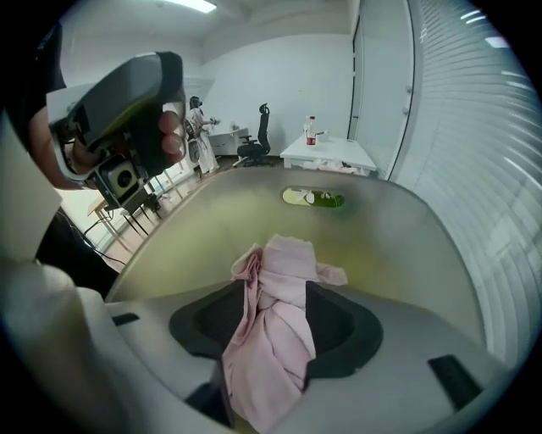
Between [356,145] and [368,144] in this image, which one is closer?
[368,144]

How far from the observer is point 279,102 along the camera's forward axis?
6.304 ft

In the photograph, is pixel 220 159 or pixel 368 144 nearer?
pixel 368 144

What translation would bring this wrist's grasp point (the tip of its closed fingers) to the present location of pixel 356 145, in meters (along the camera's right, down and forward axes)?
(0.811, -0.725, 0.869)

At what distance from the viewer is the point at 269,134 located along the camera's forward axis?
7.929 ft

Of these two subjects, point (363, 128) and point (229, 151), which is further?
point (229, 151)

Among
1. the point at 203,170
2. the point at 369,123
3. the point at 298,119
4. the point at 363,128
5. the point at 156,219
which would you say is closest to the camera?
the point at 369,123

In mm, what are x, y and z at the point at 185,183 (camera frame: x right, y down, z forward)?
(-1836, -728, 2418)

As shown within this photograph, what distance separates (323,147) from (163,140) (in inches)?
40.67

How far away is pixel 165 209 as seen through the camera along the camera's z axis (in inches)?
71.37

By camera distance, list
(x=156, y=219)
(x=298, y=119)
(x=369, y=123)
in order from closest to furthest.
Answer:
(x=369, y=123) → (x=156, y=219) → (x=298, y=119)

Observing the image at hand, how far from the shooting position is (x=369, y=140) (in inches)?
29.96

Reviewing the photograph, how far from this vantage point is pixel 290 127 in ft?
7.143

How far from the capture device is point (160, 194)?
2170mm

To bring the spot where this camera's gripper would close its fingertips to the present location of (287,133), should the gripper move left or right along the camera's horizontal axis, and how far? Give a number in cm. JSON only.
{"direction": "right", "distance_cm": 34.2}

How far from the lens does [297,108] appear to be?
1.892 metres

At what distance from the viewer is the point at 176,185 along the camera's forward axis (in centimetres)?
241.9

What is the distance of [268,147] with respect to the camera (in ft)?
7.197

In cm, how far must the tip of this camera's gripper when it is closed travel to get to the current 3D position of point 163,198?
288.3

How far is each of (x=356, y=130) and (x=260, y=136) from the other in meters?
1.531

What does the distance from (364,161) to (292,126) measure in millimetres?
2026

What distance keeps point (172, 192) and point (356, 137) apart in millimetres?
3139

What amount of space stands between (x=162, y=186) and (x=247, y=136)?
2106 millimetres

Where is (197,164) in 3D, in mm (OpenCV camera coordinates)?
(-1833, -1323, 2853)

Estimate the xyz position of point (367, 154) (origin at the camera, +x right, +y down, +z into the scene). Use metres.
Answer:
(0.751, -0.485, 0.796)

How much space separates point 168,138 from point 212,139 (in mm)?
3665
